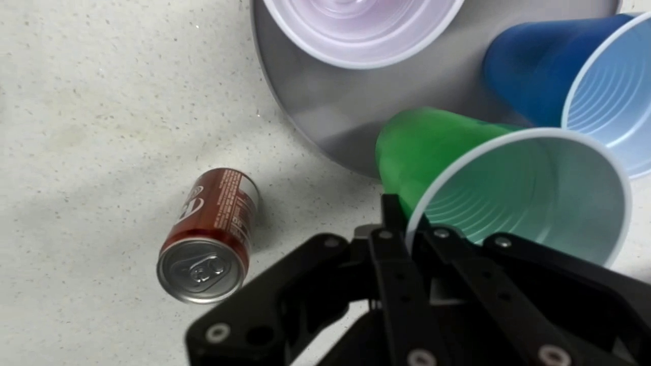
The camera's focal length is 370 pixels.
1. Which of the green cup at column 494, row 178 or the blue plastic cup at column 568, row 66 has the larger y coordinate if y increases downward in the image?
The green cup.
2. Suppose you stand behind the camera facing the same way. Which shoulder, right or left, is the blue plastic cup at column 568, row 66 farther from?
Left.
